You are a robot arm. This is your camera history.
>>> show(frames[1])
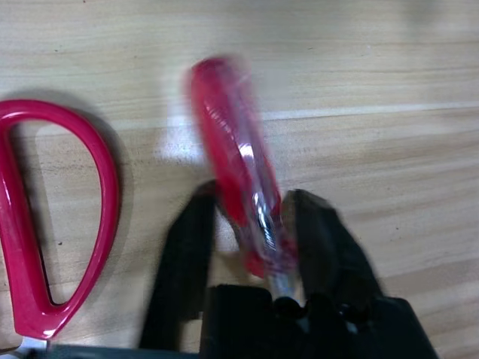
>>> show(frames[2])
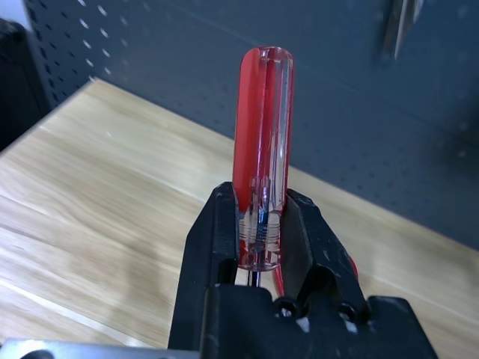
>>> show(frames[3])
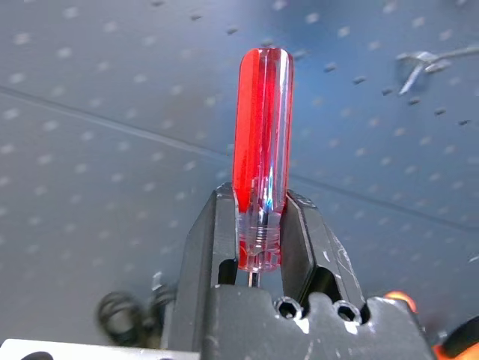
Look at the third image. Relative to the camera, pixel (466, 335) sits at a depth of 267 mm.
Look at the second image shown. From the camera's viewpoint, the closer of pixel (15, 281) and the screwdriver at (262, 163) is the screwdriver at (262, 163).
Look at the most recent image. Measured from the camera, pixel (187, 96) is 205 mm away.
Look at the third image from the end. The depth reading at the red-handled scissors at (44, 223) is 114 mm.
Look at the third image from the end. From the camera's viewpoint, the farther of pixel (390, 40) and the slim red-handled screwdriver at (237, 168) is pixel (390, 40).
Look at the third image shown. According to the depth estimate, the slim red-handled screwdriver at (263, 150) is 114 mm from the camera.
